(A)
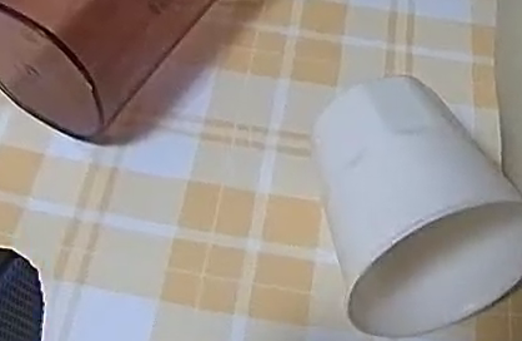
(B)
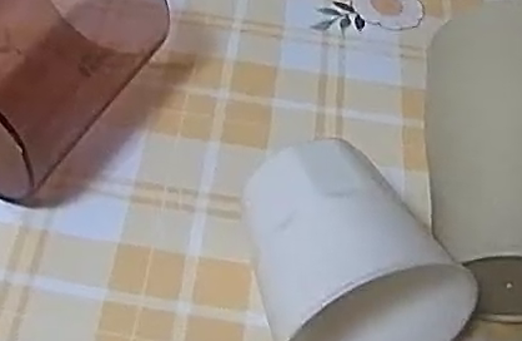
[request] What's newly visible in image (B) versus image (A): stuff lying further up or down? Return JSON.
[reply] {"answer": "up"}
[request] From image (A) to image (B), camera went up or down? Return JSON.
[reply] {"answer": "up"}
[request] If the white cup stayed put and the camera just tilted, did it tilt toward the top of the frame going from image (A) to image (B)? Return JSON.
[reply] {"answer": "yes"}
